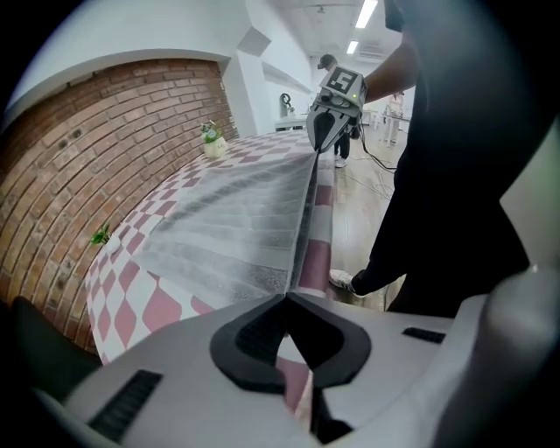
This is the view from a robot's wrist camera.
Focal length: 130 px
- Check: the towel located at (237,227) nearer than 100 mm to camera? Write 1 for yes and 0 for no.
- 0
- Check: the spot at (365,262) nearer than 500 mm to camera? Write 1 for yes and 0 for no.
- 0
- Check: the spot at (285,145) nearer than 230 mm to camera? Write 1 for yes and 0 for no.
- 0
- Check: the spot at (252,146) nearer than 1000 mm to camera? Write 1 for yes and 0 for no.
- 1
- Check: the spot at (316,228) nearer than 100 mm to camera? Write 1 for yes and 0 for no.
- 0
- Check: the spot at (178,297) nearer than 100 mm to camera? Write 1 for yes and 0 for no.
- 0
